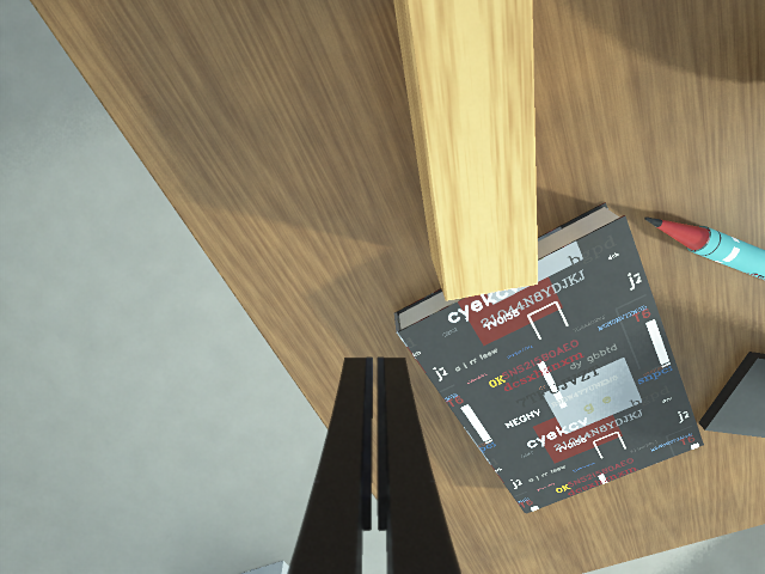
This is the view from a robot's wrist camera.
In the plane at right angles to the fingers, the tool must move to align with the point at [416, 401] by 28 millimetres right and 157 millimetres down.
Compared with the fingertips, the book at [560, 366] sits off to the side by 116 millimetres right.
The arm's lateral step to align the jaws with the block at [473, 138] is 41 millimetres right.
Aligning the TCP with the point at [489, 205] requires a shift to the right.
